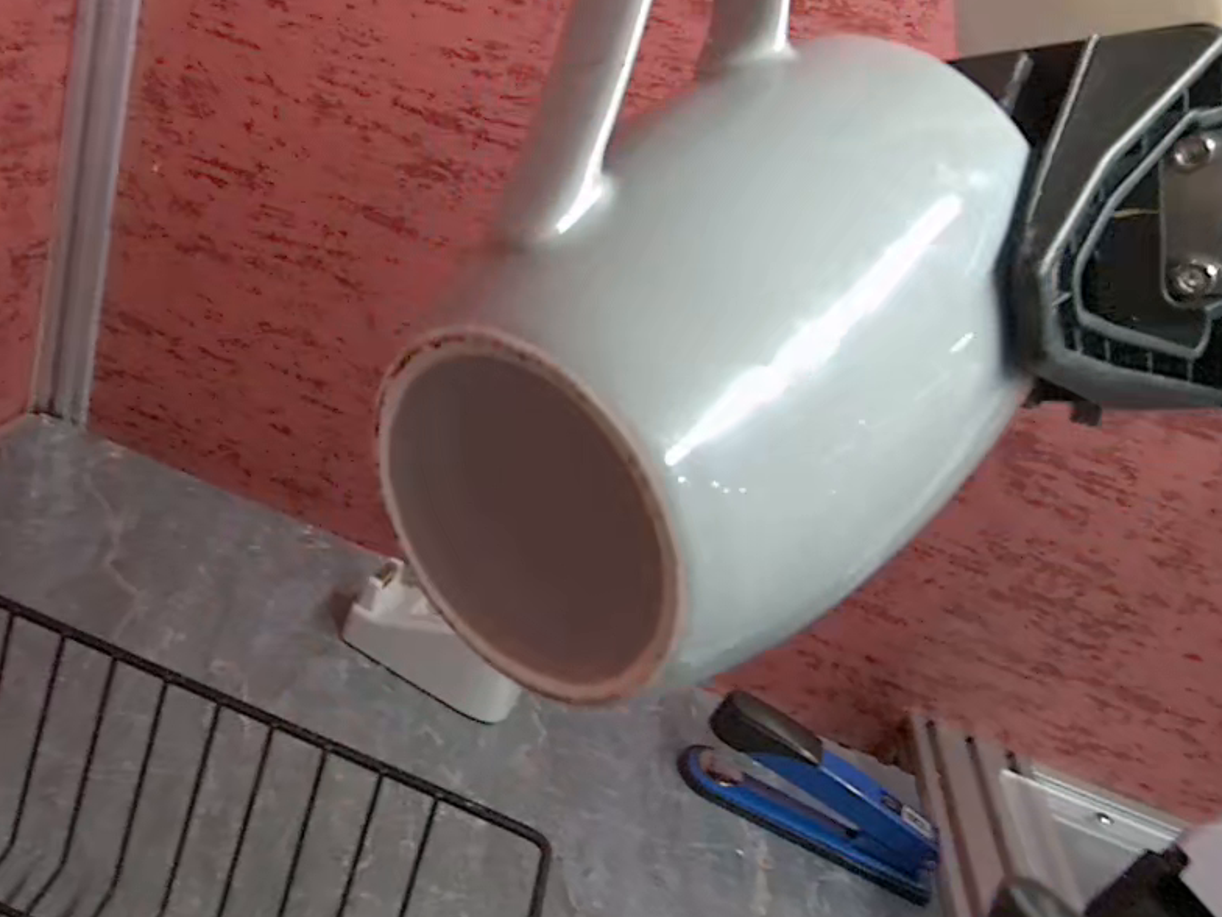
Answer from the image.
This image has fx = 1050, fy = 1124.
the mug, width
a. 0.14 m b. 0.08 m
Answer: b.
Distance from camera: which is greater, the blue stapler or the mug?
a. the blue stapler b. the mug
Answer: a.
